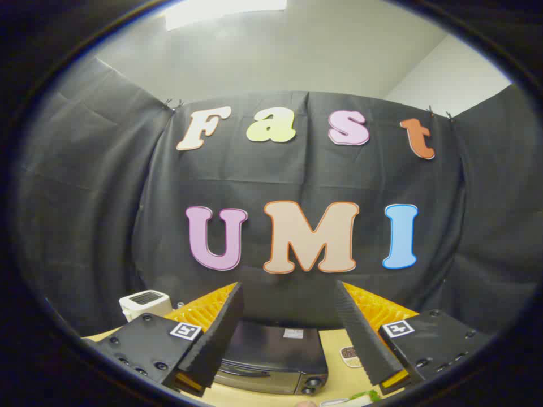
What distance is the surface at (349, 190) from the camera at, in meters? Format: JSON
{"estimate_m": 0.712}

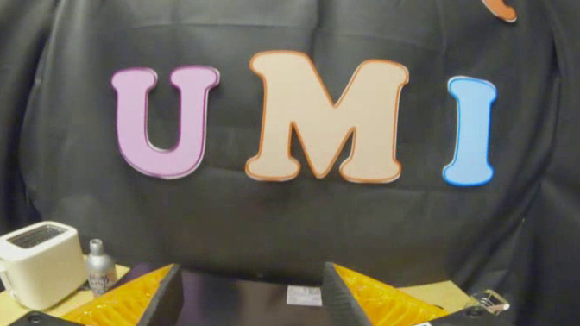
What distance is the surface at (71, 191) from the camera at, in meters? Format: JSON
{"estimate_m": 0.668}

